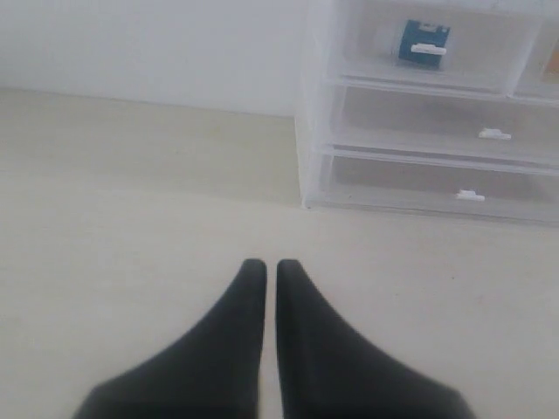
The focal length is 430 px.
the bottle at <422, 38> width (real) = 1.6 inches
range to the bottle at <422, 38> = 15.6 inches
